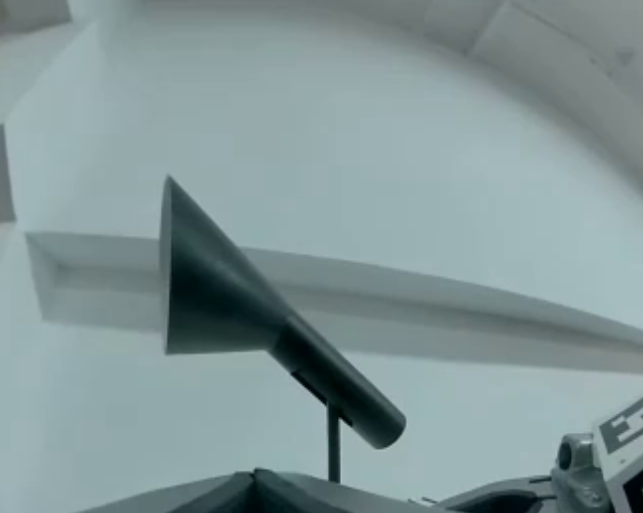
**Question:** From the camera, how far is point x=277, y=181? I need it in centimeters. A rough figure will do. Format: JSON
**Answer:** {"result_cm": 67}

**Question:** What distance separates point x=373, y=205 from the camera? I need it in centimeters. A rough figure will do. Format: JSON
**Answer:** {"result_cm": 73}

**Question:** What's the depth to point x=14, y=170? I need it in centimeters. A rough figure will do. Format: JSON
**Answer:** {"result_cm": 40}

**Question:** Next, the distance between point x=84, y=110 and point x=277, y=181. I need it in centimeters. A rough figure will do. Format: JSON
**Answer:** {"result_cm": 57}

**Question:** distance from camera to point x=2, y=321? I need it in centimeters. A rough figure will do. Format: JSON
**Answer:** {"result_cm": 36}

